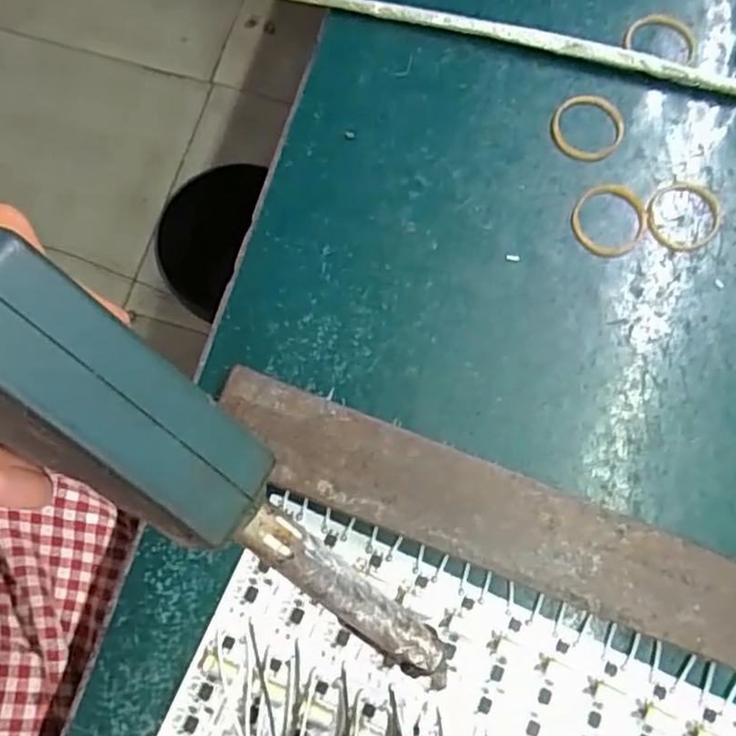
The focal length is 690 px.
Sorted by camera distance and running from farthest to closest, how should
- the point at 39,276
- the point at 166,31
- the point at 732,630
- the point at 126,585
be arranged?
the point at 166,31
the point at 126,585
the point at 732,630
the point at 39,276

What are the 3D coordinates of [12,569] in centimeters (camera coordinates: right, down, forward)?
(-16.9, 9.6, 32.7)

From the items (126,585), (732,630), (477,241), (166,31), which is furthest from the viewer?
(166,31)

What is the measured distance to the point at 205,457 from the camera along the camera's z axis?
0.152 meters

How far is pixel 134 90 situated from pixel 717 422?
1.110 m

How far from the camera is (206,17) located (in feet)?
3.592

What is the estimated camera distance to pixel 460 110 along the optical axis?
0.936 feet

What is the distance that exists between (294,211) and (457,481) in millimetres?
126

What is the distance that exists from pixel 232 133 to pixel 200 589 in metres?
0.934

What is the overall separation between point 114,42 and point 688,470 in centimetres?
115.1

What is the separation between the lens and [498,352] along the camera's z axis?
263mm

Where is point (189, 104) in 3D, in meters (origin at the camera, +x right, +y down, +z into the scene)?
(-0.285, -0.420, 1.097)

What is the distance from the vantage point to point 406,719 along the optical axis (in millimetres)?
233

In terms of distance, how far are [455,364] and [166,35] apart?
106.1 cm

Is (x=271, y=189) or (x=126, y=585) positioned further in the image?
(x=271, y=189)

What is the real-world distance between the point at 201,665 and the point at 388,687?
0.065 metres

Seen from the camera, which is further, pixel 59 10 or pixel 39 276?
pixel 59 10

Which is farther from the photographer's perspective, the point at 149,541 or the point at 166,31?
the point at 166,31

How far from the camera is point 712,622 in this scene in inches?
8.85

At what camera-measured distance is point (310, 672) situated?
24.0 cm

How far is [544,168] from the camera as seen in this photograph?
0.279 metres

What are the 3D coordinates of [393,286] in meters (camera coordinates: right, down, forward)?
(0.010, -0.032, 0.270)

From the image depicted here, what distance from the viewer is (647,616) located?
0.225 metres
